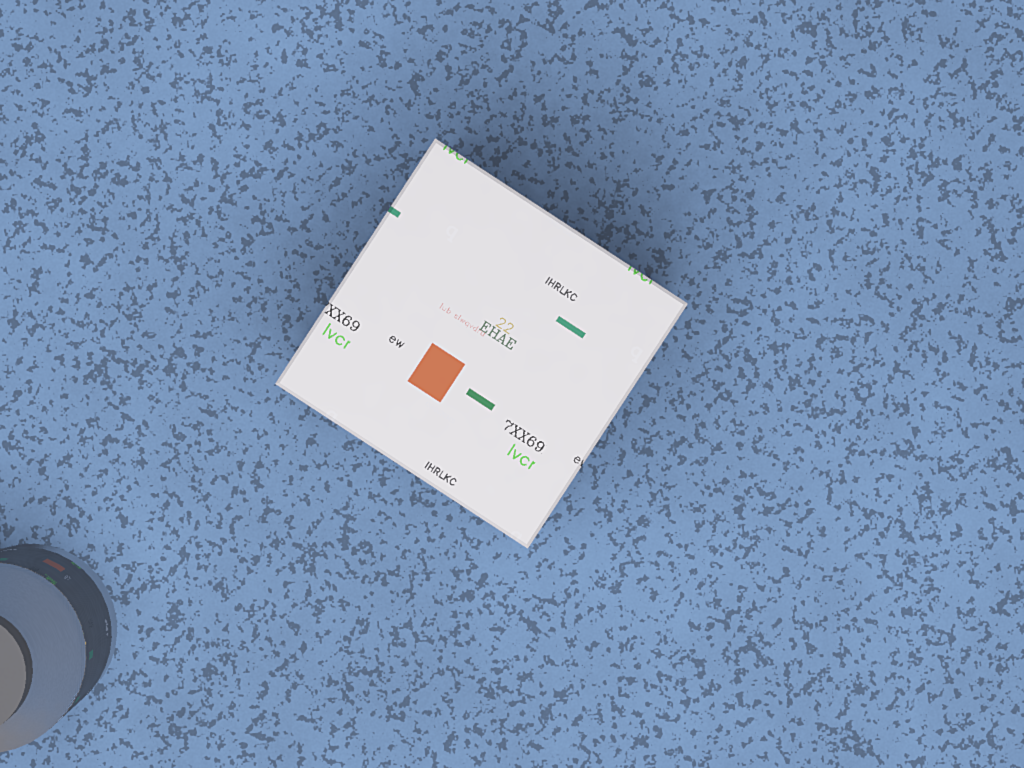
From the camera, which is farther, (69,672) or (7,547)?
(7,547)

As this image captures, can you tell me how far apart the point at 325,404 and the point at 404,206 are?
51mm

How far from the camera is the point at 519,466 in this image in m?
0.897

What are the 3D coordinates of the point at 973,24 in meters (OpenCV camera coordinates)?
(0.126, -0.098, 1.017)

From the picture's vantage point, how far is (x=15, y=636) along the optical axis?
2.940 ft

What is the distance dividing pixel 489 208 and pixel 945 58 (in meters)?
0.180

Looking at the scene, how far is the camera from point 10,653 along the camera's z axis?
35.14 inches

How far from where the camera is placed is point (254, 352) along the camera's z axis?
3.342 ft

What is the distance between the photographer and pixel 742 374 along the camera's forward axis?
1.019 m

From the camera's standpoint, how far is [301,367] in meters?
0.897

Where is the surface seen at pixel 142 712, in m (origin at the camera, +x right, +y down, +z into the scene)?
(-0.101, 0.090, 1.021)

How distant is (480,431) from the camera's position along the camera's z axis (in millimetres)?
897

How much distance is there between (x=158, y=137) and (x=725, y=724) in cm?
22.4

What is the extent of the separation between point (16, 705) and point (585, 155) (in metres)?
0.233

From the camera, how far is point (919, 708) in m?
1.021

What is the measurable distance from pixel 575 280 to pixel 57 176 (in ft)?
0.616

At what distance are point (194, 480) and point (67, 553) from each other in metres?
0.040

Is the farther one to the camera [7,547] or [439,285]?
[7,547]

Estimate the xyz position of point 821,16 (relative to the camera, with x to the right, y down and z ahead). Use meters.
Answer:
(0.085, -0.100, 1.017)

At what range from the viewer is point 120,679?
102.0 cm
